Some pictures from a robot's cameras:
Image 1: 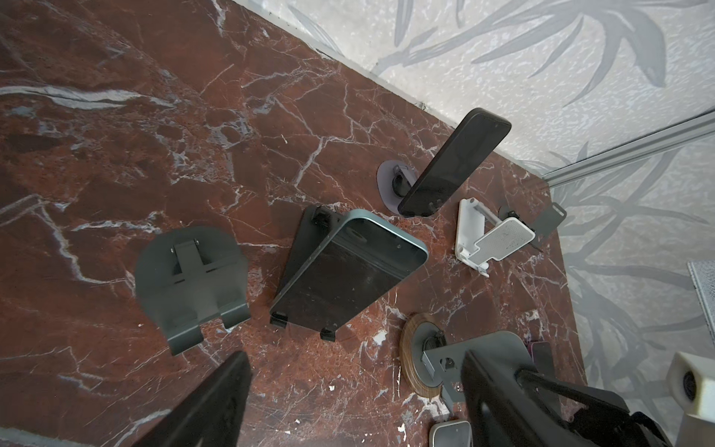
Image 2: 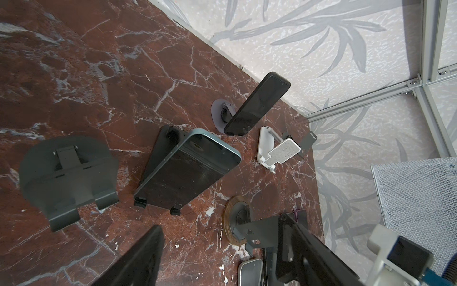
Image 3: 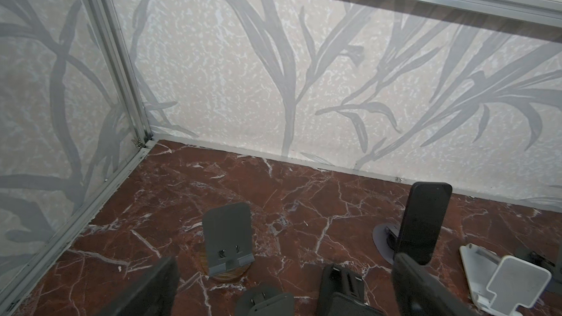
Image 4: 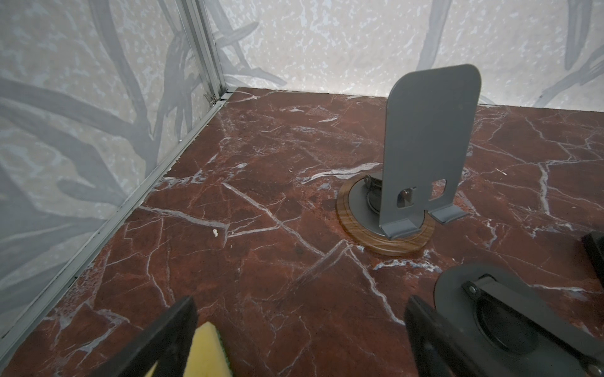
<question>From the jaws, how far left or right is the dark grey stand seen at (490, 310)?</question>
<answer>135 millimetres right</answer>
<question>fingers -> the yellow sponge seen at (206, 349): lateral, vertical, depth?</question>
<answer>57 millimetres left, 52 millimetres down, 13 millimetres forward</answer>
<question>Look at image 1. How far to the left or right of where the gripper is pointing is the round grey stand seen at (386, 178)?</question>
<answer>50 millimetres right</answer>
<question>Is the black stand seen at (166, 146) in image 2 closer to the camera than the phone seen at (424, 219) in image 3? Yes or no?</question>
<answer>yes</answer>
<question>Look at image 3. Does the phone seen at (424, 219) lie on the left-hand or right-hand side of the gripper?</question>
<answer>right</answer>
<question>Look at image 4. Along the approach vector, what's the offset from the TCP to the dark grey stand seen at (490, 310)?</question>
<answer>34 millimetres</answer>
